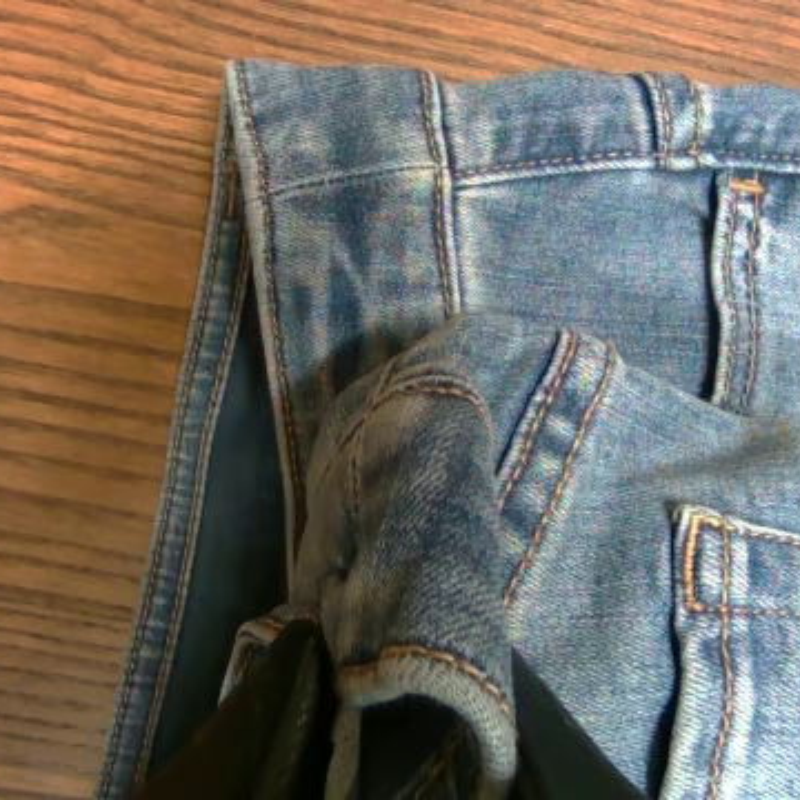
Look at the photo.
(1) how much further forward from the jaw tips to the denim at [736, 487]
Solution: 54 millimetres
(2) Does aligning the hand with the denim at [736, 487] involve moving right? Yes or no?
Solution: yes
